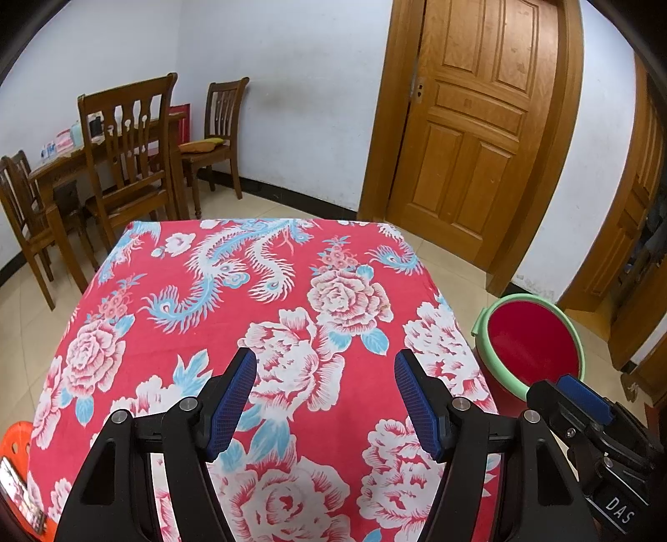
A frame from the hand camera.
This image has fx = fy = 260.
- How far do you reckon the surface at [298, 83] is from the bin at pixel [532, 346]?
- approximately 166.2 cm
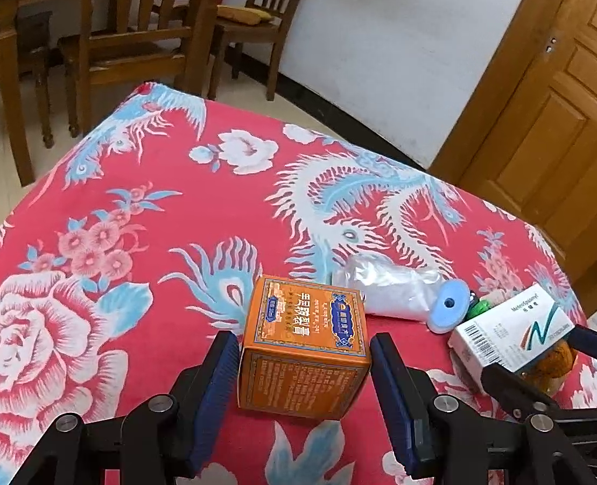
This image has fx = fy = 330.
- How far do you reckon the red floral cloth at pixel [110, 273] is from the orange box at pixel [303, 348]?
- approximately 13.3 cm
